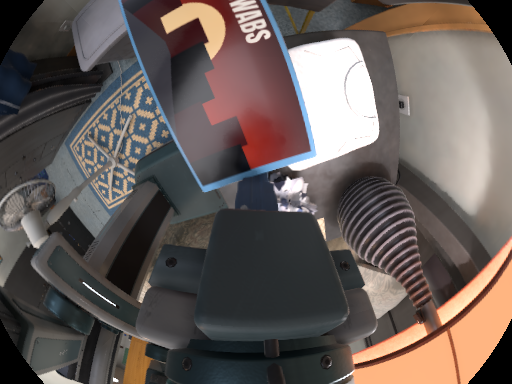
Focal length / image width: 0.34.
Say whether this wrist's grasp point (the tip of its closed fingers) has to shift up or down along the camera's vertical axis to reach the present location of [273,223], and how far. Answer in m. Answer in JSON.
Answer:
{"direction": "down", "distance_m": 0.029}

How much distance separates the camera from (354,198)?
33.8 centimetres

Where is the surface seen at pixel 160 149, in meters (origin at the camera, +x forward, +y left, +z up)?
(0.782, 0.496, 0.221)

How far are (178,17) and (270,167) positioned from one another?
0.446 feet

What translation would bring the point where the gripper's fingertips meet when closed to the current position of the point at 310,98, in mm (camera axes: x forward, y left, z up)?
(54, -82, 118)

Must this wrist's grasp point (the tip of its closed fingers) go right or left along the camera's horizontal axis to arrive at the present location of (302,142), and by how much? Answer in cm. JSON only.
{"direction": "right", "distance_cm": 3.6}

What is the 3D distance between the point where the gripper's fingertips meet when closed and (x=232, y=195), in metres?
0.250

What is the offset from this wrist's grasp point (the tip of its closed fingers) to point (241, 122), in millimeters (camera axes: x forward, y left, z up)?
(-55, 9, 27)

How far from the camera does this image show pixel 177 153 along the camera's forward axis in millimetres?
739

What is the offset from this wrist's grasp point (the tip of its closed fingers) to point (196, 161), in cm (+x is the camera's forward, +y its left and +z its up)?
(-4.0, 4.5, 0.3)

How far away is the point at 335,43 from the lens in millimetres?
167

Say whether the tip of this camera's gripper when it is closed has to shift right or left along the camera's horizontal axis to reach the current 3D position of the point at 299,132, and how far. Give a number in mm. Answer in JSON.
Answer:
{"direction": "right", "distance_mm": 33}

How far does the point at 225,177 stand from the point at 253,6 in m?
0.132

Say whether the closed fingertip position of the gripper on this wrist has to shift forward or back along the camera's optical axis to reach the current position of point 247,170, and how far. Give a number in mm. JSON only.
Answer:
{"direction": "back", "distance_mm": 34}

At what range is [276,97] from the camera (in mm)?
103

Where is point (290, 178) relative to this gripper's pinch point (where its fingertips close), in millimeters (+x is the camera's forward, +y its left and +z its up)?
(217, -80, 10)

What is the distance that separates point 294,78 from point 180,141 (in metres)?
0.093

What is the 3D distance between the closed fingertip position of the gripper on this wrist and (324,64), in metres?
0.195

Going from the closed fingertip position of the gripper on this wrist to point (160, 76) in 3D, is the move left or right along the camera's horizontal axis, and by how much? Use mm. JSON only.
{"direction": "left", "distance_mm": 66}

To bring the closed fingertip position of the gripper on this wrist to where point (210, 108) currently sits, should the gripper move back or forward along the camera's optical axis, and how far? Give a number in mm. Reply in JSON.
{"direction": "back", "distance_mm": 62}
